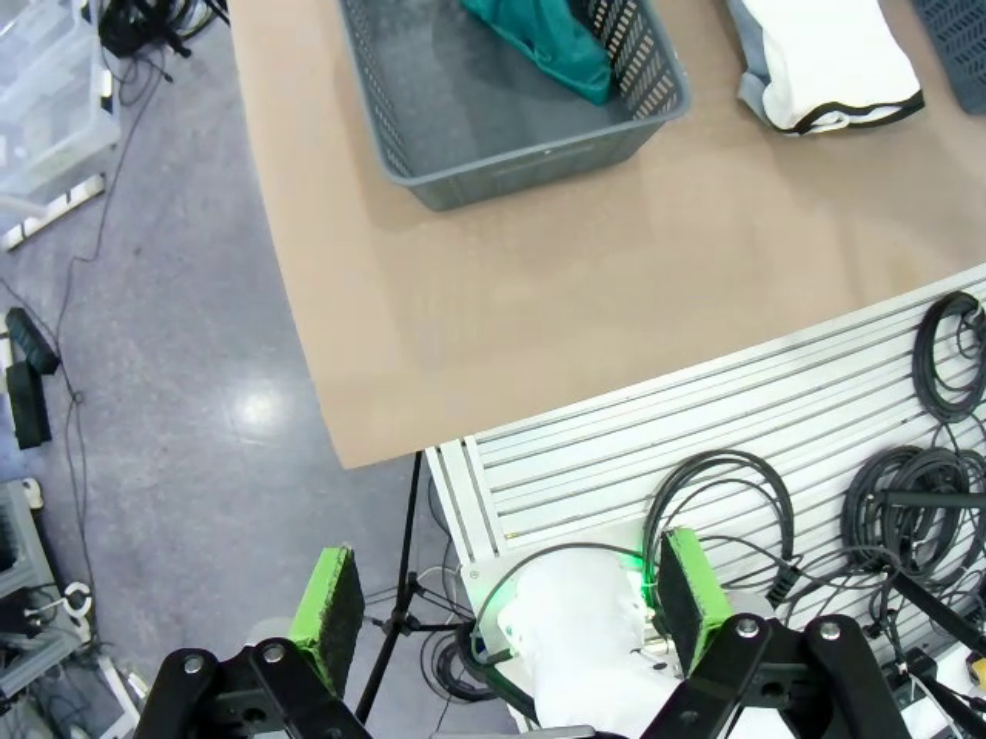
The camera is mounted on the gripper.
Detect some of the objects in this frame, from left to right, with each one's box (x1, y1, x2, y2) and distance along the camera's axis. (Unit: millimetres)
- clear plastic bin: [0, 37, 120, 197]; 1317 mm
- gray plastic basket: [339, 0, 690, 211]; 464 mm
- black tripod: [354, 451, 458, 725]; 1055 mm
- green cloth: [462, 0, 612, 105]; 419 mm
- folded white shirt: [730, 0, 924, 134]; 389 mm

